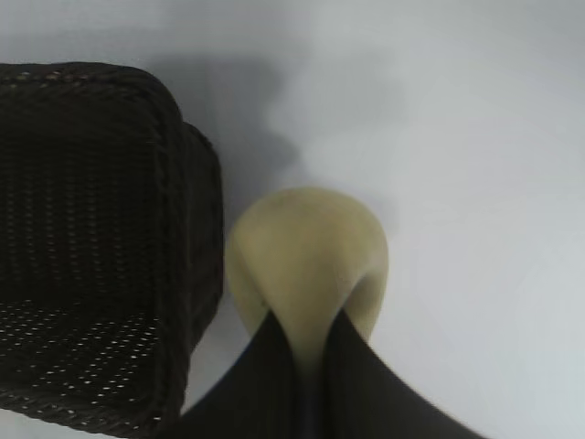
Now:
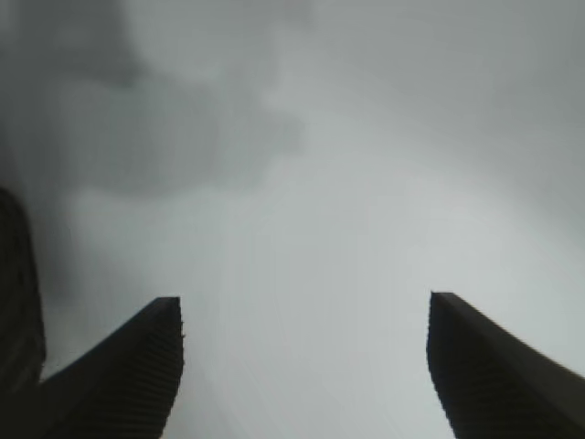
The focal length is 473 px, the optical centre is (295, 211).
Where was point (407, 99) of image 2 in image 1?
[460, 30]
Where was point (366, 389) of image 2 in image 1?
[453, 335]
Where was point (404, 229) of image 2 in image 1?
[472, 156]
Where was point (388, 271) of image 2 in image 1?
[460, 202]
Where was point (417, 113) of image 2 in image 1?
[472, 42]
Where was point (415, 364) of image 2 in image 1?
[503, 305]
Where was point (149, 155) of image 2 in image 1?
[231, 116]
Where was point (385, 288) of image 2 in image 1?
[459, 221]
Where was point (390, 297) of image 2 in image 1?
[466, 230]
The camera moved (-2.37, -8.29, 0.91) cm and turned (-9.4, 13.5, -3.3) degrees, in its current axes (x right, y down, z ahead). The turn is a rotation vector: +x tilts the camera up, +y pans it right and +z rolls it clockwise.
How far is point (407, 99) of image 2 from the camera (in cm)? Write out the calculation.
Same point in image 1: (460, 30)
Lens distortion: small
Corrected for the turn = (460, 30) rotated by (9.4, -13.5, 3.3) degrees = (362, -45)
Parallax in y = -45 - 99 = -144 px
Pixels from centre = -45 - 211 = -256 px
Depth = (focal length * move down - pixels from centre * move ahead) / parallax = (473 * (-8.29) - (-256) * 0.91) / (-144) = (-3921.17 - (-232.96)) / (-144) = -3688.21 / (-144) = 25.6 cm
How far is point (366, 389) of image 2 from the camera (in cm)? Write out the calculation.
Same point in image 1: (453, 335)
Lens distortion: small
Corrected for the turn = (453, 335) rotated by (9.4, -13.5, 3.3) degrees = (329, 256)
Parallax in y = 256 - 389 = -133 px
Pixels from centre = 256 - 211 = 45 px
Depth = (focal length * move down - pixels from centre * move ahead) / parallax = (473 * (-8.29) - 45 * 0.91) / (-133) = (-3921.17 - 40.95) / (-133) = -3962.12 / (-133) = 29.8 cm
